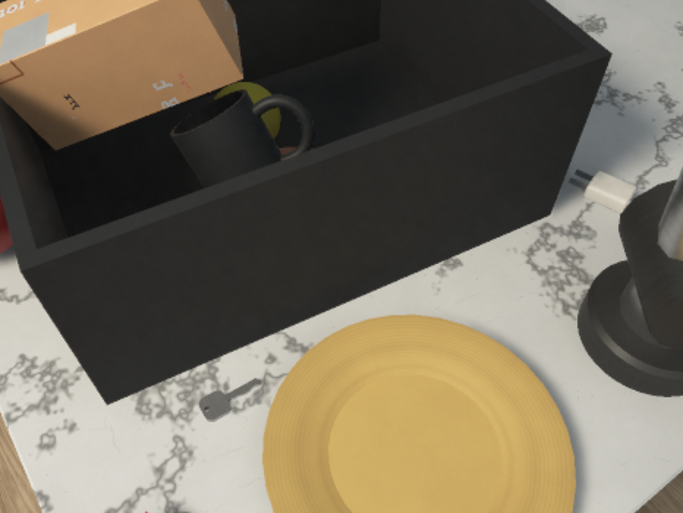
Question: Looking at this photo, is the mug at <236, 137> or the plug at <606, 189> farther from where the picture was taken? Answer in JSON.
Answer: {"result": "plug"}

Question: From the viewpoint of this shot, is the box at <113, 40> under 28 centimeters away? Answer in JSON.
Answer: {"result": false}

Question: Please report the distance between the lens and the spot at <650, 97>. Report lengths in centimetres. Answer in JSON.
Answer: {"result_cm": 69.3}

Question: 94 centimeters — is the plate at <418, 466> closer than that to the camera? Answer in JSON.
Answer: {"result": true}

